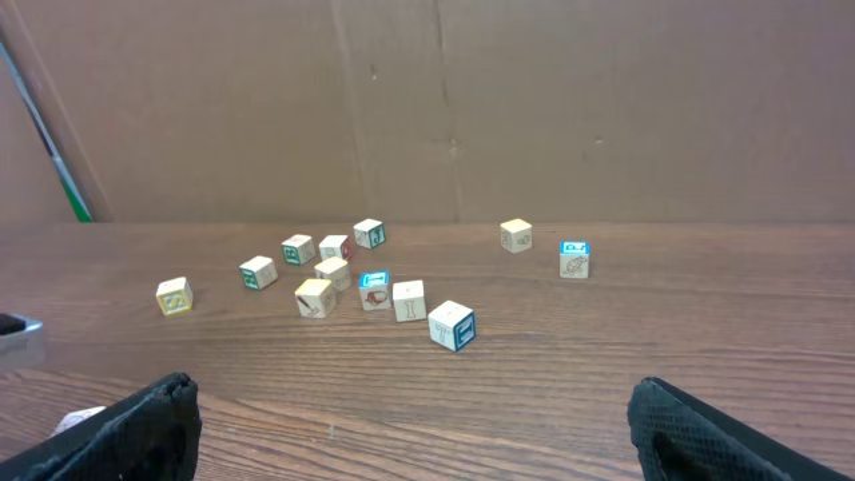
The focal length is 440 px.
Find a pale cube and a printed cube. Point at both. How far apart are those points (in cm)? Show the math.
Pale cube: at (315, 293), depth ≈ 45.6 cm
Printed cube: at (452, 315), depth ≈ 39.0 cm
Offset in the image plane ≈ 14.0 cm
Depth offset = 45.6 - 39.0 = 6.6 cm
Distance = √(offset in the image plane² + depth offset²) = √(14.0² + 6.6²) = 15.5 cm
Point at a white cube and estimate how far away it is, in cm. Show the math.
Position in the image: (575, 261)
Edges: (575, 241), (575, 277)
Apparent span = 277 - 241 = 36 px
True span ≈ 3.9 cm
Distance from the camera = focal length × true span / apparent span = 440 × 3.9 / 36 = 47.7 cm
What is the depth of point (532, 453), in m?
0.29
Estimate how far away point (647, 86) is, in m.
0.51
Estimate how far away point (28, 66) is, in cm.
80.0
